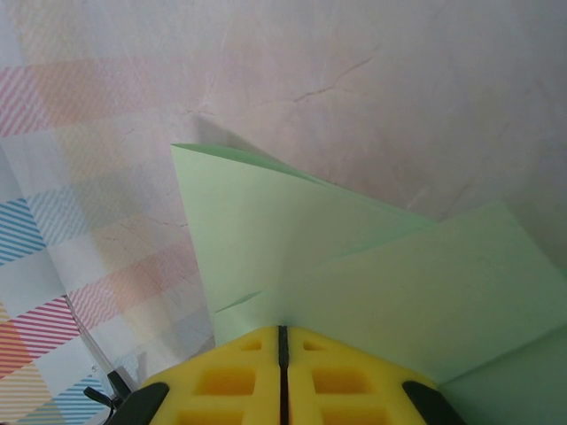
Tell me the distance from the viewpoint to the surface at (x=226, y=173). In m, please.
0.080 m.

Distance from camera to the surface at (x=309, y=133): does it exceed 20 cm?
No.

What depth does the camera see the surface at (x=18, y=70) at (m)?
0.214 m.

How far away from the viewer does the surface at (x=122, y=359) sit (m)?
0.347 m.

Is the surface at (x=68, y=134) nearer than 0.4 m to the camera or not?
Yes.

